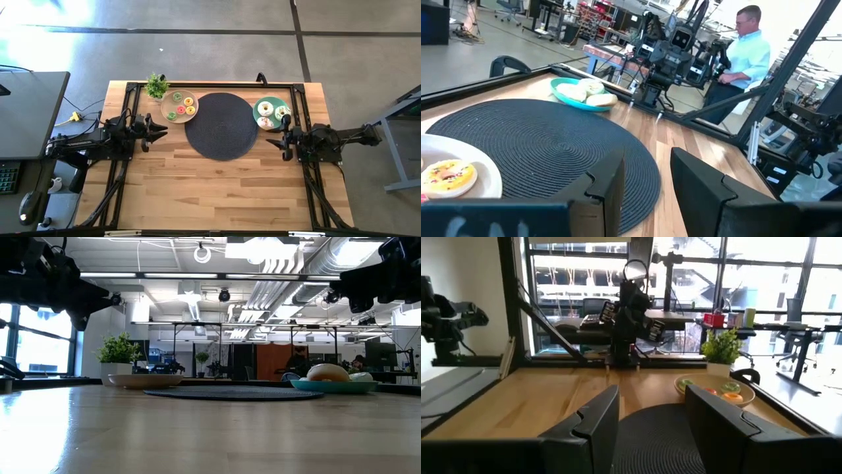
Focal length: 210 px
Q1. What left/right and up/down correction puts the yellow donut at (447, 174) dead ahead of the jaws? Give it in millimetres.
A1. 210 mm left, 77 mm down

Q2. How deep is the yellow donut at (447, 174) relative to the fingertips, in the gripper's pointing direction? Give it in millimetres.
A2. 96 mm

